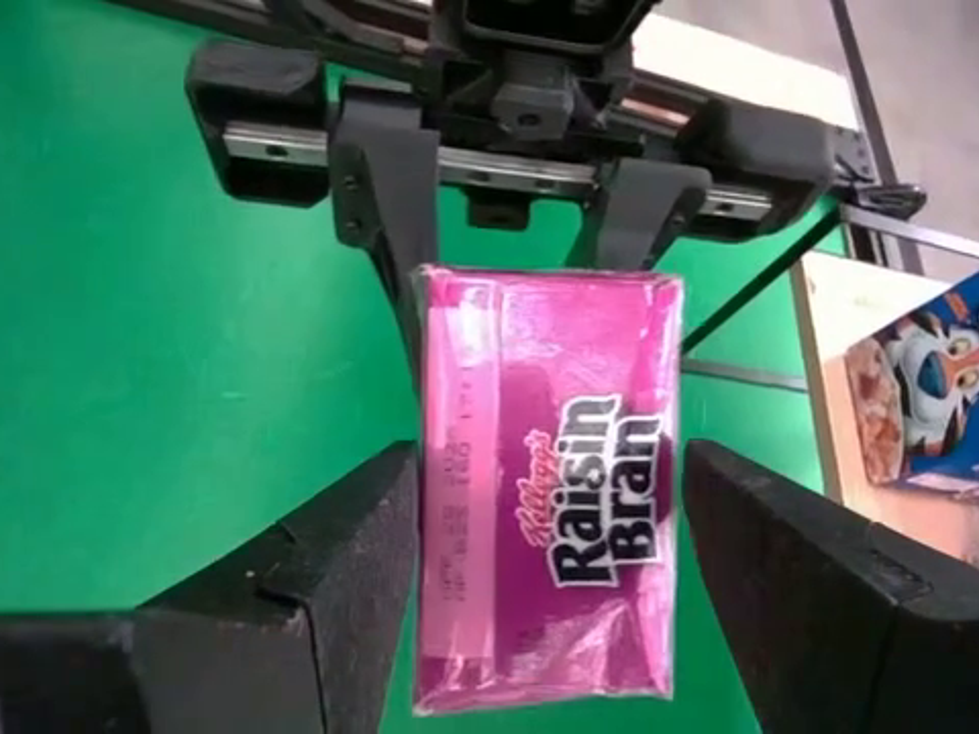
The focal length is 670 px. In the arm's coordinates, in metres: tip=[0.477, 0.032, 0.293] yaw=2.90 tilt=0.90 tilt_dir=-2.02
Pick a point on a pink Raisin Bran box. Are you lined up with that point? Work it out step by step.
Pink Raisin Bran box: at (547, 343)
Going straight down, the gripper lands at: (570, 476)
Error right in the image ≈ -0.006 m
Error up in the image ≈ 0.018 m
Image right, in the arm's axes = (cos(yaw), sin(yaw)) = (cos(2.90), sin(2.90)) = (-0.971, 0.239)
Image up, in the arm's axes = (-sin(yaw), cos(yaw)) = (-0.239, -0.971)
Move = error right · image right + error up · image up = -0.006 · (-0.971, 0.239) + 0.018 · (-0.239, -0.971) = (0.002, -0.019) m
Target = tip + move = (0.477, 0.032) + (0.002, -0.019) = (0.479, 0.013) m
Distance to move = √(0.002² + (-0.019)²) = 0.019 m
Lined up (within 0.02 m)? 0.019 < 0.02, so yes
